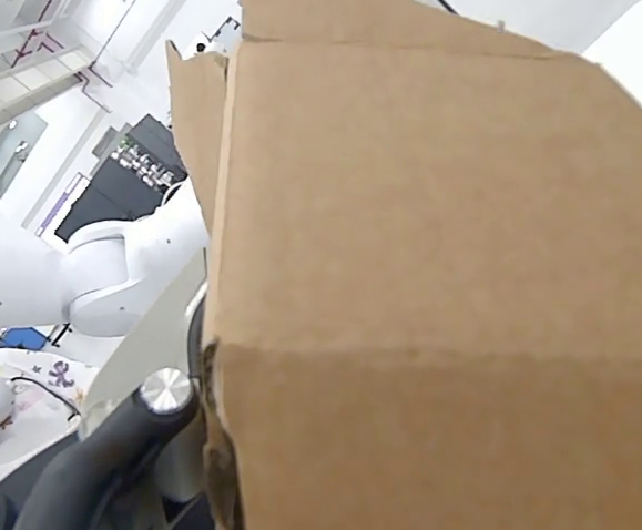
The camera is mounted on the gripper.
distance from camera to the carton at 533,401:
6.2 centimeters.
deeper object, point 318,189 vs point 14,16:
Point 14,16.
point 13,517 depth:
6.7 centimeters.
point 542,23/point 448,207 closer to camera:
Point 448,207.
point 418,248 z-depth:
7.1 centimeters.
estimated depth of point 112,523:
6.9 centimeters.
